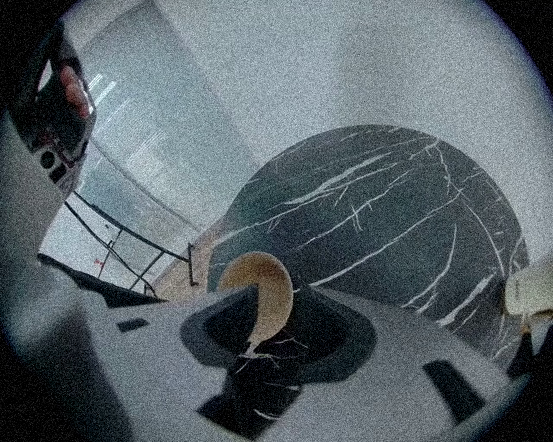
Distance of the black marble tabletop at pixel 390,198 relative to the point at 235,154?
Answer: 53.3in
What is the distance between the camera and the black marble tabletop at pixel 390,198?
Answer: 7.6in
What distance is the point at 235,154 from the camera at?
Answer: 47.4in
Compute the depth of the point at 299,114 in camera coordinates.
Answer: 24.3in
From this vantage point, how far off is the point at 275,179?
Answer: 13.5in
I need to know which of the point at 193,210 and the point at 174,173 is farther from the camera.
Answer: the point at 193,210
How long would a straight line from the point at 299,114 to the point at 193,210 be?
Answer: 56.1in
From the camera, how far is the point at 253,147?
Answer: 46.6in
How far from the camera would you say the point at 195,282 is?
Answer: 45.2in
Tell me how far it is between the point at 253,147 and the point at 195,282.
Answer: 59.3in
